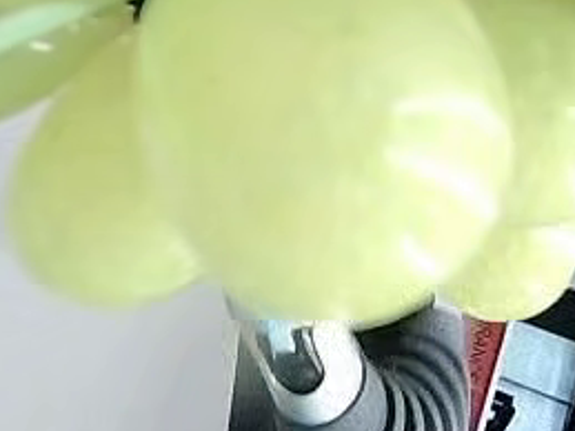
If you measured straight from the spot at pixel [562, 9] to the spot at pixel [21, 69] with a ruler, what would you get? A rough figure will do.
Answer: 2 inches.
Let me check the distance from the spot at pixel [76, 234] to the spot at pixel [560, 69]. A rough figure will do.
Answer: 2 inches.
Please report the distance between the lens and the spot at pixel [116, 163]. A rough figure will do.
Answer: 3 inches.
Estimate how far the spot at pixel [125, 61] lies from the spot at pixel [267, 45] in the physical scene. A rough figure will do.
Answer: 1 inch.
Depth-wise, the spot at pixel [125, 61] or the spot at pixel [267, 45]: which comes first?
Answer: The spot at pixel [267, 45].
